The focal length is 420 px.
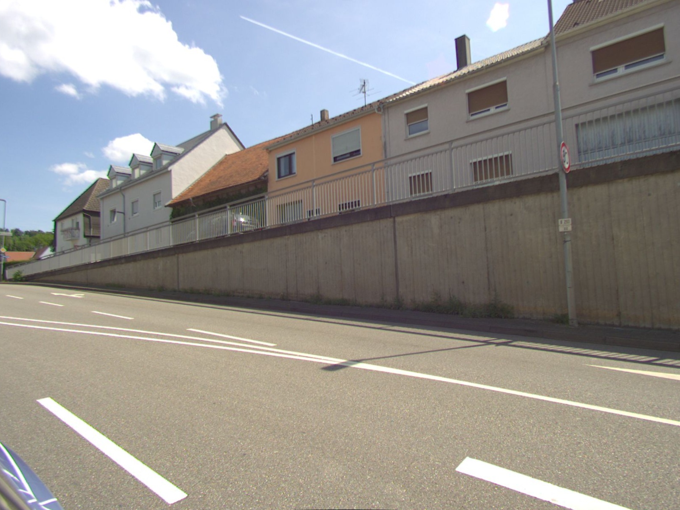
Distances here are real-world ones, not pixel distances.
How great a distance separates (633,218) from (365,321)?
19.5 feet

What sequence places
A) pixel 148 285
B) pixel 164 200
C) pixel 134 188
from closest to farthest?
pixel 148 285, pixel 164 200, pixel 134 188

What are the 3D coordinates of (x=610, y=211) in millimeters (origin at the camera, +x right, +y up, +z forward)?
(5149, 806, 7928)

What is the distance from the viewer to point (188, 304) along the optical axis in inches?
616

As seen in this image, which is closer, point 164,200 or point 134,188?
point 164,200

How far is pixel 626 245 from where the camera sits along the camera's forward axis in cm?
773

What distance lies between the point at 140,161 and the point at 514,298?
121ft

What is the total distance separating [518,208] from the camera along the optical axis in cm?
909

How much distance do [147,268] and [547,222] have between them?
18870 millimetres

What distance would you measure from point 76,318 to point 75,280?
19718 millimetres

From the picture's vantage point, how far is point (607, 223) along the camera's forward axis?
26.1 feet

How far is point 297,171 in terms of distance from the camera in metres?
24.6

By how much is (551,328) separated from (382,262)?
4763mm

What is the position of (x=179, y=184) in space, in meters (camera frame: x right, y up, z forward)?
(-12.84, 5.45, 34.18)

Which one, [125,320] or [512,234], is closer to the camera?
[512,234]

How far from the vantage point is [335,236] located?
12726mm

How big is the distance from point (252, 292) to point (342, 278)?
4.48 metres

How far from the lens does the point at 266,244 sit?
15.0 m

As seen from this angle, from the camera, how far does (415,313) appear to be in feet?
34.8

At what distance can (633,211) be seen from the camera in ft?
25.2

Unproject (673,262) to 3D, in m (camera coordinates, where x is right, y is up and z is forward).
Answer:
(5.82, -0.12, 7.26)

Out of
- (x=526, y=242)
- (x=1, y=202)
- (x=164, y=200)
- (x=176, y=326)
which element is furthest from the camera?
(x=1, y=202)

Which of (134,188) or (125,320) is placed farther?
(134,188)
